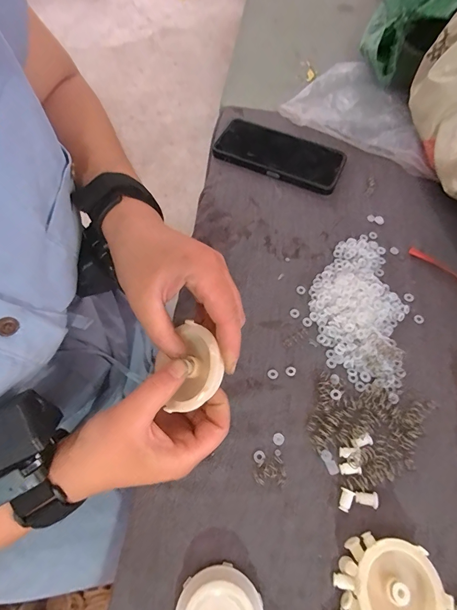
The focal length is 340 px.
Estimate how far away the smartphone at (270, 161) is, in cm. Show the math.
Edge pixels: (220, 135), (339, 175)
True span across the line of sight: about 16.3 cm
Span in pixels = sqrt((339 - 220)^2 + (175 - 135)^2) = 126 px
Distance from the camera = focal length * true span / span in pixels = 340 * 16.3 / 126 = 44.0 cm
